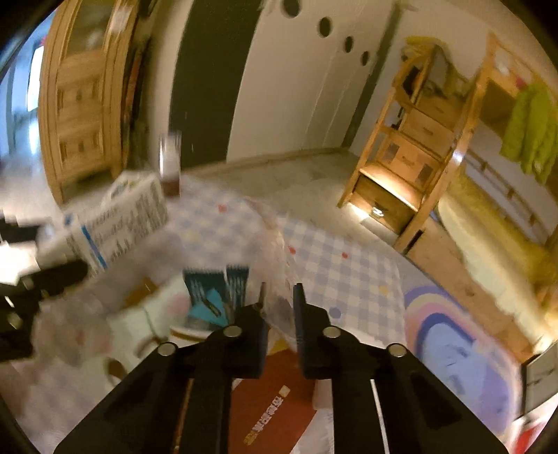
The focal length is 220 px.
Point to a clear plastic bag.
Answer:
(276,238)

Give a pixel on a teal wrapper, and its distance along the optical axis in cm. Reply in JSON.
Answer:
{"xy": [209, 297], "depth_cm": 15.8}

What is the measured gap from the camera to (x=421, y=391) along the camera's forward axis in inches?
1.75

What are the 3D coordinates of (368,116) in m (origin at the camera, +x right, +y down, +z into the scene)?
(1.019, -1.434, 2.096)

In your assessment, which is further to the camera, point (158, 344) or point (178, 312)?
point (178, 312)

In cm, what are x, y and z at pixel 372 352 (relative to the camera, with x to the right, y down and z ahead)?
(3.5, 4.4, 6.9)

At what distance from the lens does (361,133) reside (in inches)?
88.66

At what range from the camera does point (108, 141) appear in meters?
0.696

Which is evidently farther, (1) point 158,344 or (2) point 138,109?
(2) point 138,109

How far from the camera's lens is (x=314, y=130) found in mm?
1649

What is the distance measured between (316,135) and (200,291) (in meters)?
1.857

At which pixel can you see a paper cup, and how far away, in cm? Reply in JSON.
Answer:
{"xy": [188, 335], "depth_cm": 13.1}

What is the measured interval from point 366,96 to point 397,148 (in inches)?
46.86

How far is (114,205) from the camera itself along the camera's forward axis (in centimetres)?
10.4

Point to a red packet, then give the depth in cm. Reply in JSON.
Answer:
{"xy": [272, 398], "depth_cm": 11.5}

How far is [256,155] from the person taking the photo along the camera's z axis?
136.6 cm

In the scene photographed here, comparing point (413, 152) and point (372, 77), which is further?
point (372, 77)

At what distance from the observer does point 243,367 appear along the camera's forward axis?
63mm

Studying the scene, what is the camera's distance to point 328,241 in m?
0.313

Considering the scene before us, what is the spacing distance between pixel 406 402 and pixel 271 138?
151.0cm

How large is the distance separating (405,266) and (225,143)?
121.3 cm

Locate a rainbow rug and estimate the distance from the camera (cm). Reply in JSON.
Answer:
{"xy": [453, 332], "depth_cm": 74.9}
